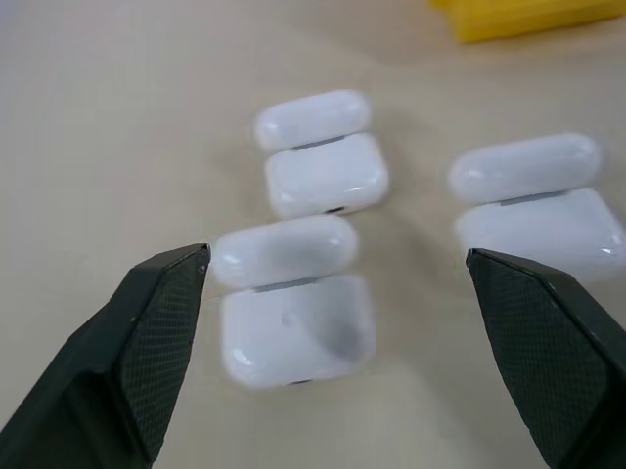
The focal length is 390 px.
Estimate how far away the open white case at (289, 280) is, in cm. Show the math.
Actual span ≈ 5.4 cm
Edge pixels: (281, 222), (304, 380)
Apparent span = √((304 − 281)² + (380 − 222)²) = 160 px
Depth = focal length × actual span / apparent span = 390 × 5.4 / 160 = 13.2 cm
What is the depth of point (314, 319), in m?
0.12
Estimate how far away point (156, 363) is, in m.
0.07
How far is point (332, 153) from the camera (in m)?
0.15
